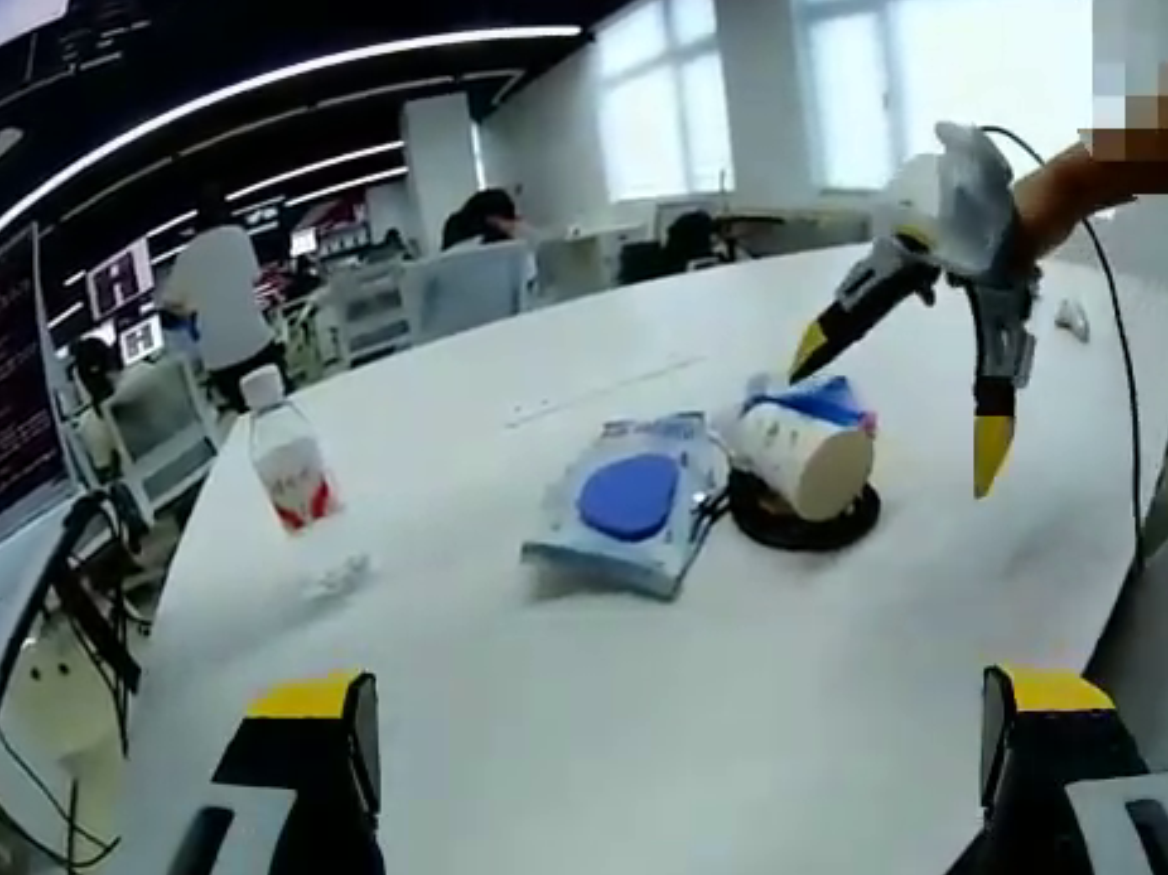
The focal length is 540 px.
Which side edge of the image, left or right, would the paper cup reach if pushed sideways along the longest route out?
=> Left.
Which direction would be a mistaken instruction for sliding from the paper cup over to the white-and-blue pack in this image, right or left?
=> Right.
